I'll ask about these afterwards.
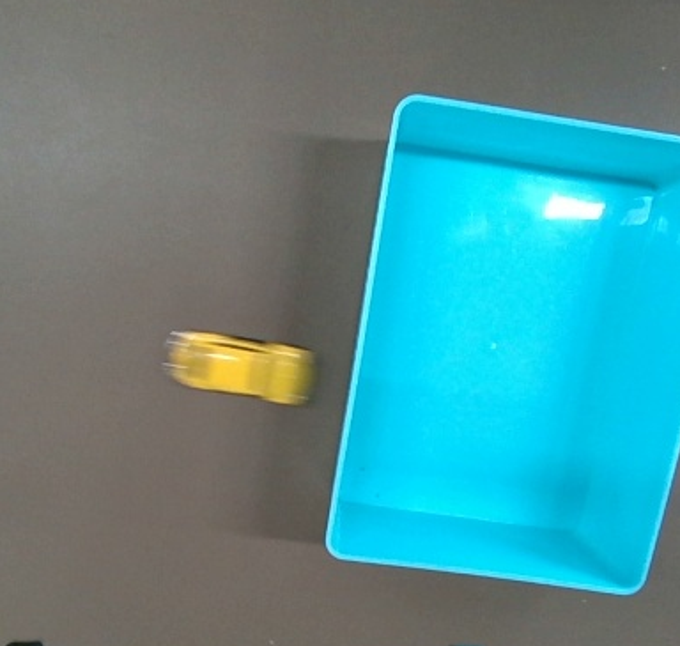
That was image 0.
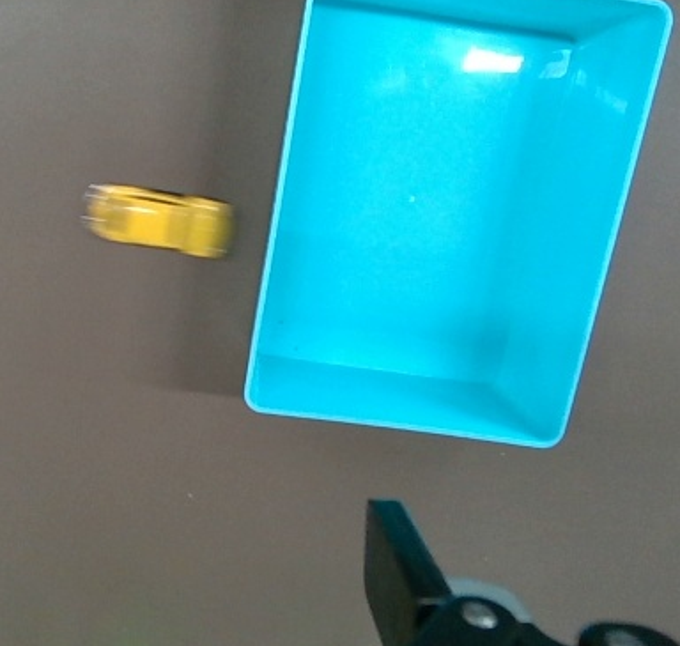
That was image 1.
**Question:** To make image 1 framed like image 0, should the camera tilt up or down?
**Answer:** Up.

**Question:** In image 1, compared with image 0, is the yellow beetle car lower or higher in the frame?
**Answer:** Higher.

